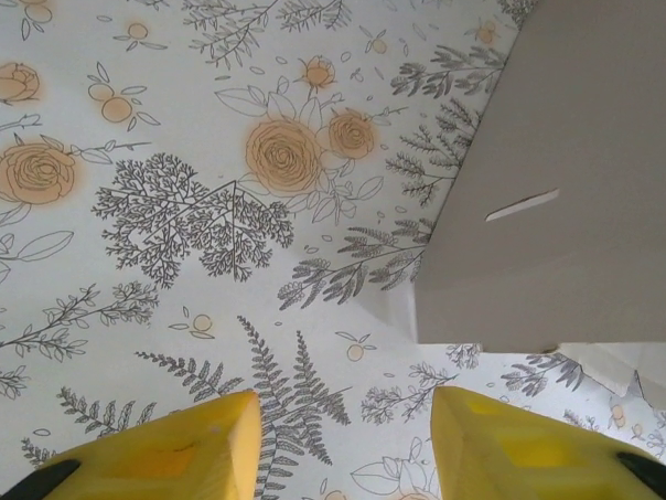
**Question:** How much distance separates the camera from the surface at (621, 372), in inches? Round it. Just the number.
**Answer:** 11

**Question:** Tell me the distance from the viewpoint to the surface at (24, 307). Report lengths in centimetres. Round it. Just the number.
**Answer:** 16

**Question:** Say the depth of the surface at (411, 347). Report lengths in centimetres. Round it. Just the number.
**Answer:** 22

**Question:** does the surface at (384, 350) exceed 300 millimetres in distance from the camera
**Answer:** No

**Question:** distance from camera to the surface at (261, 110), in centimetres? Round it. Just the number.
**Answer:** 22

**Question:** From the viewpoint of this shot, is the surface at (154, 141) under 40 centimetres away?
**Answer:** Yes

